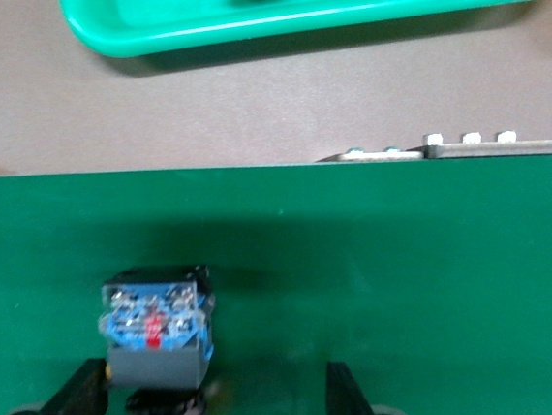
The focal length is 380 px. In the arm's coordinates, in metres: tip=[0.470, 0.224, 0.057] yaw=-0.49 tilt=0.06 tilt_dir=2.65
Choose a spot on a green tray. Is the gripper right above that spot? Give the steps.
Green tray: at (118, 28)
Where the gripper would land: (220, 370)
Gap right in the picture ≈ -0.053 m
Gap up in the picture ≈ 0.162 m
Picture right, in the arm's axes = (cos(yaw), sin(yaw)) = (cos(-0.49), sin(-0.49)) = (0.882, -0.471)
Picture up, in the arm's axes = (-sin(yaw), cos(yaw)) = (0.471, 0.882)
Move = gap right * picture right + gap up * picture up = -0.053 * (0.882, -0.471) + 0.162 * (0.471, 0.882) = (0.030, 0.168) m
Goal = tip + move = (0.470, 0.224) + (0.030, 0.168) = (0.500, 0.392) m
Distance to move = sqrt(0.030^2 + 0.168^2) = 0.171 m
Lined up (within 0.02 m)? 0.171 >= 0.02, so no
